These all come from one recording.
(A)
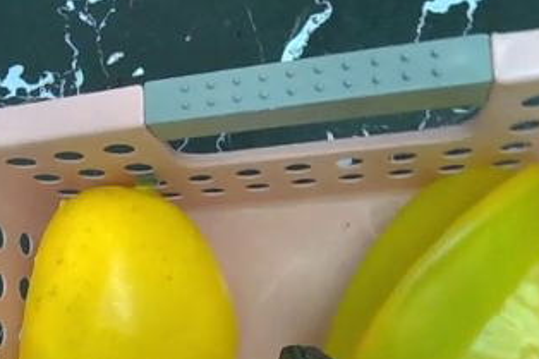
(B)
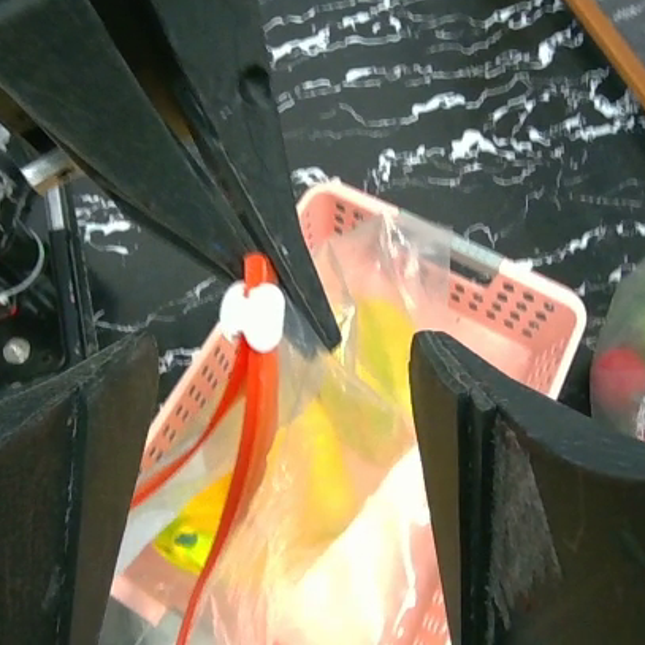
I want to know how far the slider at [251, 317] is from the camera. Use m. Approximately 0.146 meters.
